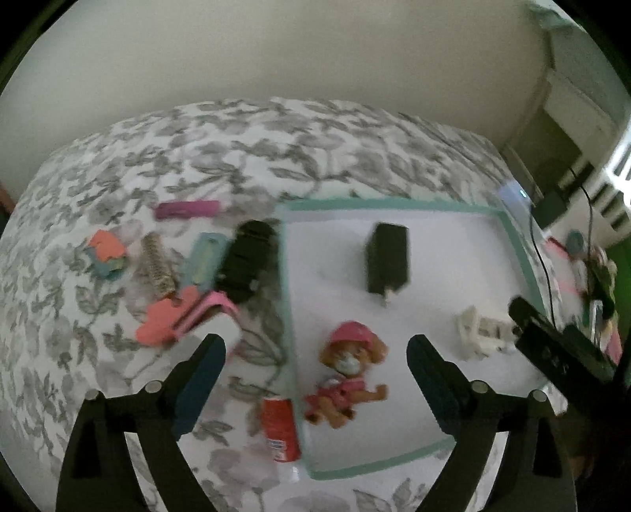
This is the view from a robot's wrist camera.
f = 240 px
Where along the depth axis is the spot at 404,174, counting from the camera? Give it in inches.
The camera is 11.3 inches from the spot at 404,174.
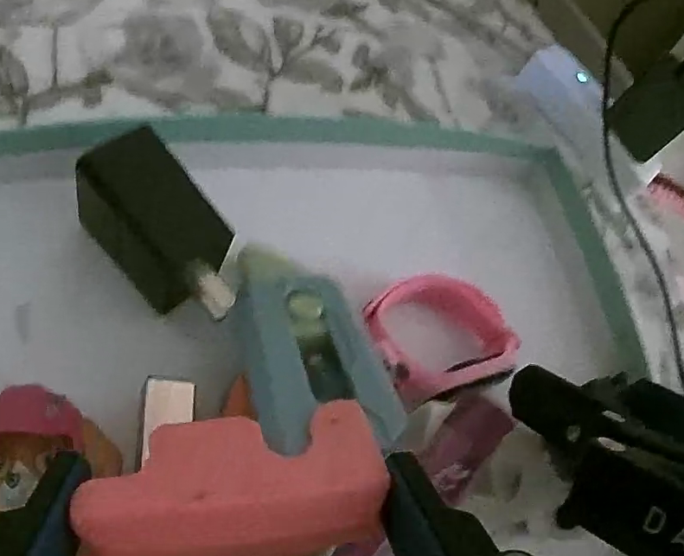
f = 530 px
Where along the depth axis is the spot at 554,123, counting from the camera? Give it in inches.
The camera is 13.2 inches from the spot at 554,123.
